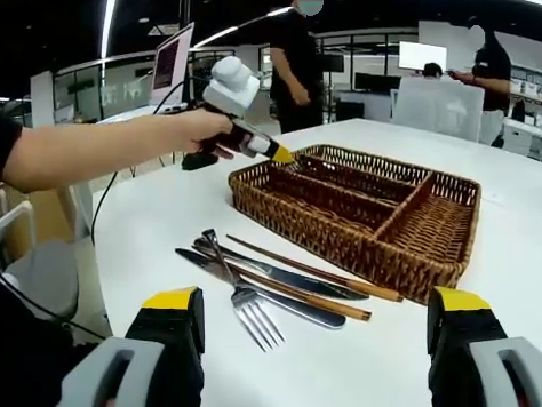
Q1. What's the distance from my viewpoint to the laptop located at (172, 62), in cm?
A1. 64.2 cm.

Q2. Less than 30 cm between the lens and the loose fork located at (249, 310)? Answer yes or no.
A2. yes

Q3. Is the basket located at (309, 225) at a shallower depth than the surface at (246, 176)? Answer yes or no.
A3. yes

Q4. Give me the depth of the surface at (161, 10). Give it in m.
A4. About 3.227 m.

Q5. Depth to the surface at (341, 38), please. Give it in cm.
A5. Roughly 449.8 cm.

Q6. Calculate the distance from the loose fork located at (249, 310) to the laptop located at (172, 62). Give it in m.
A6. Roughly 0.760 m in a straight line.

